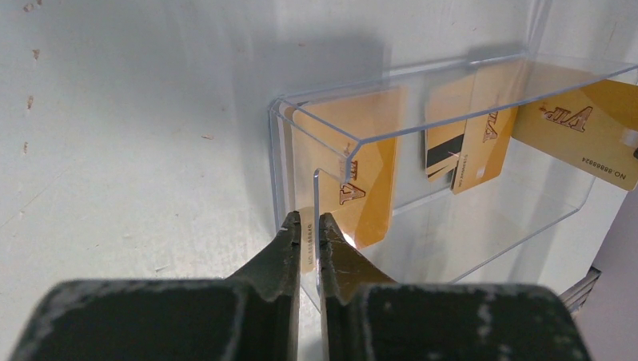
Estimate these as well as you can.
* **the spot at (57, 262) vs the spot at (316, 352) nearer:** The spot at (57, 262)
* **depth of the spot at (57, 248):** 5.0 inches
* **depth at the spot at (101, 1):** 4.1 inches
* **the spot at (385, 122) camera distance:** 6.1 inches
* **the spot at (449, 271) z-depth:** 12.1 inches
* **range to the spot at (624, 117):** 7.0 inches
